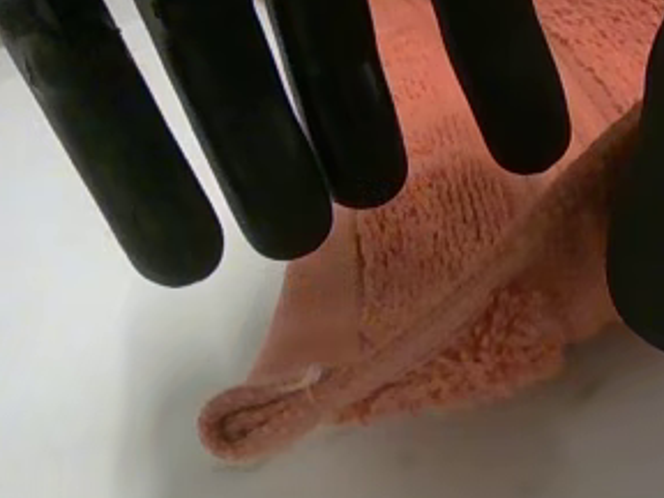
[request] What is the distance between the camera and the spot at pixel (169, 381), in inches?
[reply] roughly 8.9 inches
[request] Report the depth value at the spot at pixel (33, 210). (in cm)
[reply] roughly 36.0 centimeters
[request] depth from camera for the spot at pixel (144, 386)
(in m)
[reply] roughly 0.229 meters
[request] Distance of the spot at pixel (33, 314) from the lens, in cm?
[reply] roughly 28.2 centimeters
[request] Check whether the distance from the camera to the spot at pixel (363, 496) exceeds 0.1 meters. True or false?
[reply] true
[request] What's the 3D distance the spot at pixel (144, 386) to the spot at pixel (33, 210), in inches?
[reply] roughly 6.1 inches
